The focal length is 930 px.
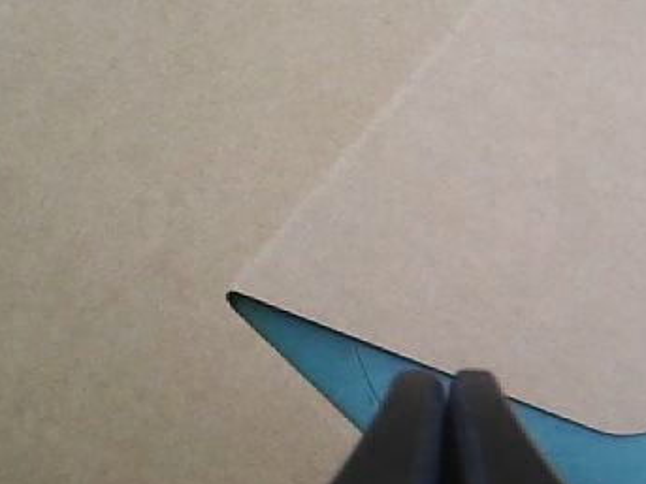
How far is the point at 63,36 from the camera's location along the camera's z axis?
0.245 metres

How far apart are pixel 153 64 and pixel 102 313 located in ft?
0.207

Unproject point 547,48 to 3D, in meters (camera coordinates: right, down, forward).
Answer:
(0.055, -0.048, 0.224)

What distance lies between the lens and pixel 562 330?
0.677 feet

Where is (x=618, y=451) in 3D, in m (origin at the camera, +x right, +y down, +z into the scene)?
(0.064, 0.045, 0.198)

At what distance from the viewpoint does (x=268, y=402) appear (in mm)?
213

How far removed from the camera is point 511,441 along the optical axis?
0.098 meters

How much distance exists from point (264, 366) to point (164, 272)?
0.109ft

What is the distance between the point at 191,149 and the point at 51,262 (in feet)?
0.136

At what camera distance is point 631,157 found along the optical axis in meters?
0.214

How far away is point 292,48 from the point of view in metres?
0.235

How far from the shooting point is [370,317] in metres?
0.214

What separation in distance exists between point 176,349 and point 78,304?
1.03 inches

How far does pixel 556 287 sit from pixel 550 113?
0.043 m

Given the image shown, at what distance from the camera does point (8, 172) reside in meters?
0.238

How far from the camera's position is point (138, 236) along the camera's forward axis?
0.228 metres

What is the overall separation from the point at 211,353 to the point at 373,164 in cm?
5.8

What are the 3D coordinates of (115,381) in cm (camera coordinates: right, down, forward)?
(-4.6, 3.1, 22.0)
